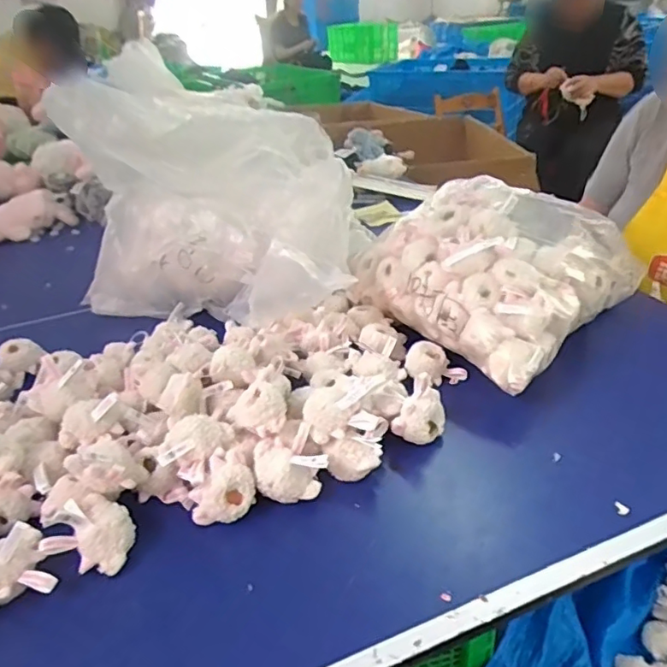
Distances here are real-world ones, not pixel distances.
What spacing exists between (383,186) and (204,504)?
3.389 ft

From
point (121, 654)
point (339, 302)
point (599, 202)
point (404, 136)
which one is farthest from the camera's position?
point (404, 136)

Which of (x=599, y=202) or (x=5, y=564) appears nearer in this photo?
(x=5, y=564)

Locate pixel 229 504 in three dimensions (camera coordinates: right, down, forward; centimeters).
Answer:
(-10.0, 16.6, 55.2)

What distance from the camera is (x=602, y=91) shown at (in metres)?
2.180

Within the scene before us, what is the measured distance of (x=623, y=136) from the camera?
3.510ft

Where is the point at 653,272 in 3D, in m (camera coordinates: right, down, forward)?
(0.580, -0.111, 1.035)

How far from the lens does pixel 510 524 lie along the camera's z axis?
1.790ft

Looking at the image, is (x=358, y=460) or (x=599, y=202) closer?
(x=358, y=460)

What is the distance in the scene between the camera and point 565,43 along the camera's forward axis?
2.233 m

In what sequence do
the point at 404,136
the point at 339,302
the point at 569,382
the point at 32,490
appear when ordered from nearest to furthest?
the point at 32,490 < the point at 569,382 < the point at 339,302 < the point at 404,136

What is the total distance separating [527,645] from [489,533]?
454 millimetres

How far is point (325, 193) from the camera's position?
2.449ft

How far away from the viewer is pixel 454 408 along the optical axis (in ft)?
2.288

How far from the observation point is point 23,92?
6.162 ft

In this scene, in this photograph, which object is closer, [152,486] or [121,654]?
[121,654]

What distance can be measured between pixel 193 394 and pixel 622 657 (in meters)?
0.825

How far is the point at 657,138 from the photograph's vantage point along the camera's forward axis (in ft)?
3.289

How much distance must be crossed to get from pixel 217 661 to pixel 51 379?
39.4 centimetres

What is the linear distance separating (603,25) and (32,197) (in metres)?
2.070

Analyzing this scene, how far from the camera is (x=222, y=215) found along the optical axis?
84.0 centimetres

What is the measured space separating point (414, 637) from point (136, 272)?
678mm

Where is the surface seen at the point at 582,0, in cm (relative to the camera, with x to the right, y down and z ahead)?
(92.4, -123.4, 211.9)
